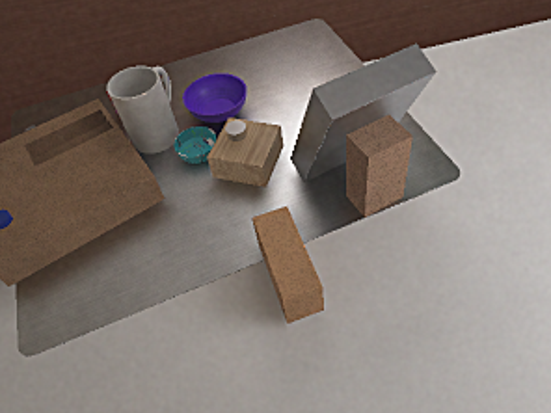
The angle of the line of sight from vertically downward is 37°.
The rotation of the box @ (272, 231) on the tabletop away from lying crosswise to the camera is 72°.
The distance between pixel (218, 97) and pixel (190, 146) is 0.11 metres.
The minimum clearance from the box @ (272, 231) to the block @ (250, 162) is 0.08 metres.
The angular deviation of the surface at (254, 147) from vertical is 89°.
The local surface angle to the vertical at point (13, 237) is 89°.
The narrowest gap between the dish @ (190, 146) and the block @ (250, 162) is 0.01 metres.
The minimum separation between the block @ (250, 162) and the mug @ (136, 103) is 0.08 metres.
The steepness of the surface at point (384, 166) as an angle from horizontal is 90°.
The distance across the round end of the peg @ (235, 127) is 0.03 metres.
